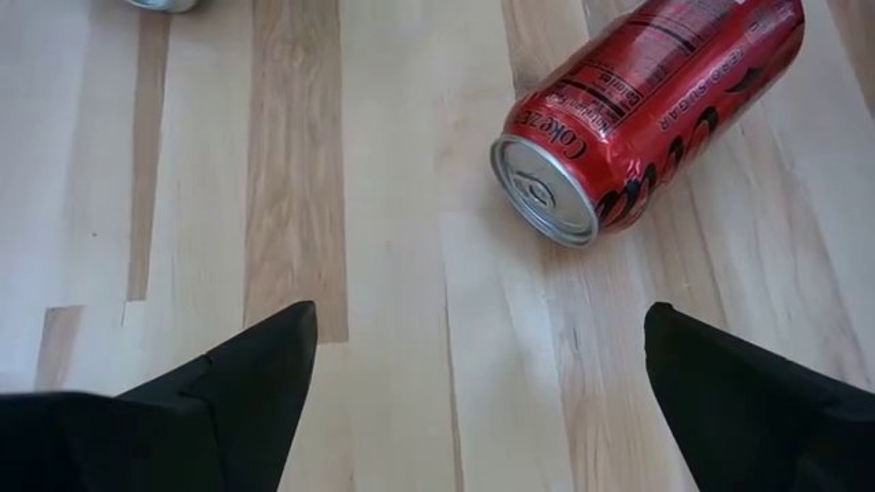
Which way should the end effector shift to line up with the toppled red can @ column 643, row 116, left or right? right
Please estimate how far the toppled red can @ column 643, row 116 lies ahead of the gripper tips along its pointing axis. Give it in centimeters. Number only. 5.8
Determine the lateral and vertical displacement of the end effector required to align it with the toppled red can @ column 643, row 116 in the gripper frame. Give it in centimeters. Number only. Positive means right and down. 5.7, -4.5
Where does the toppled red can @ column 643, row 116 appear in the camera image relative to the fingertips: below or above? above
